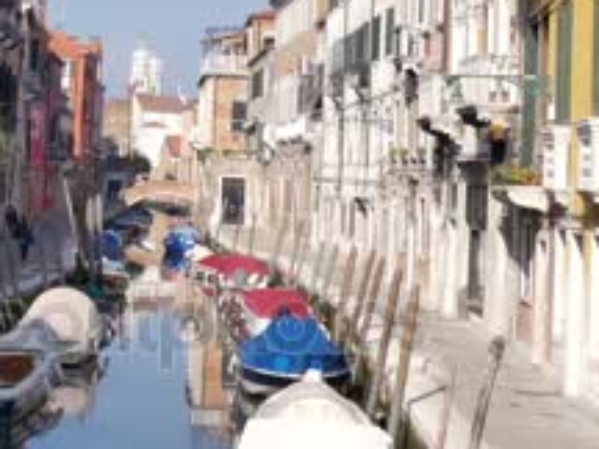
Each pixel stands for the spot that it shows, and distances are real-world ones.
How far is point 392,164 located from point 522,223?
434 inches

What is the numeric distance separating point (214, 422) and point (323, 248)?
21269 millimetres

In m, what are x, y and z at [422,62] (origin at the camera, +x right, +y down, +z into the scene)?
(2.25, -2.98, 27.56)

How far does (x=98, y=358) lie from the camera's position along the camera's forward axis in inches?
1012

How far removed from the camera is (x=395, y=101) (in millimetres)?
31278

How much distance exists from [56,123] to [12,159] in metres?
17.8

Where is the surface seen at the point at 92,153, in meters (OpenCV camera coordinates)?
(-10.43, -3.56, 74.76)

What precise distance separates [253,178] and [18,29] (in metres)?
22.2

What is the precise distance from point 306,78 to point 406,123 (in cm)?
1705

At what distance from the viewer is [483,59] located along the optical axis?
1942 cm

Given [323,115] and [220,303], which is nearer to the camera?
[220,303]

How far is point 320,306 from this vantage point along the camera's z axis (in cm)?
2890

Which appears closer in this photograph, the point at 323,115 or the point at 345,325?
the point at 345,325

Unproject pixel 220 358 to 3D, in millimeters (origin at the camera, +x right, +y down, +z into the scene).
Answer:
(-1526, 2578, 28777)

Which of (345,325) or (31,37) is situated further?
(31,37)

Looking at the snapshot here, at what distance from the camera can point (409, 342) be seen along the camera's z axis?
567 inches

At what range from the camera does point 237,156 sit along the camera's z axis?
222 ft

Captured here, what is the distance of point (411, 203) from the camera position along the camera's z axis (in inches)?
1125

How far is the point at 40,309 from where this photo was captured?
2379 cm

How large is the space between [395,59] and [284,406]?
20947mm

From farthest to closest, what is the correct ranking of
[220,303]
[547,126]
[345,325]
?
[220,303]
[345,325]
[547,126]

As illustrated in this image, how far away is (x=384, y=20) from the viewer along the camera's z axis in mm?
33087

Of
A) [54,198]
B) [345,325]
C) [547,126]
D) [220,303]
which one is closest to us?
[547,126]
